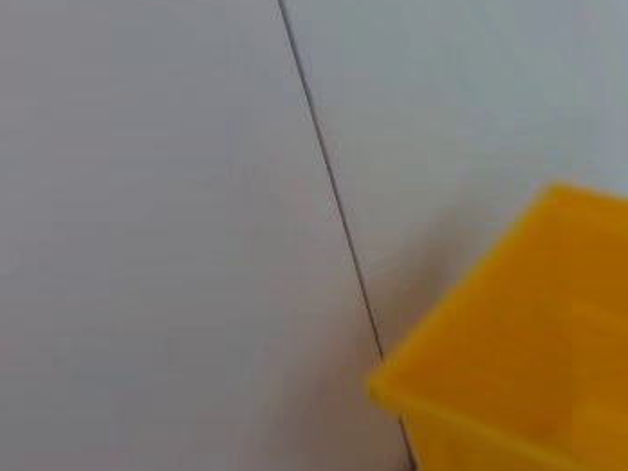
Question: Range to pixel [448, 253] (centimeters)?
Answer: 50.6 centimeters

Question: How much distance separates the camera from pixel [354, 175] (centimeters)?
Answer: 44.6 centimeters

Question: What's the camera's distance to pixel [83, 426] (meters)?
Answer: 0.379 meters

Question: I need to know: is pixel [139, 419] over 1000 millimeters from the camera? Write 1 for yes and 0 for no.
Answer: 0

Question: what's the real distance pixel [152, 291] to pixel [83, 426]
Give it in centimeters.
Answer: 5.1 centimeters

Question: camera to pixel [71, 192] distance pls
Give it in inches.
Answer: 13.8 inches

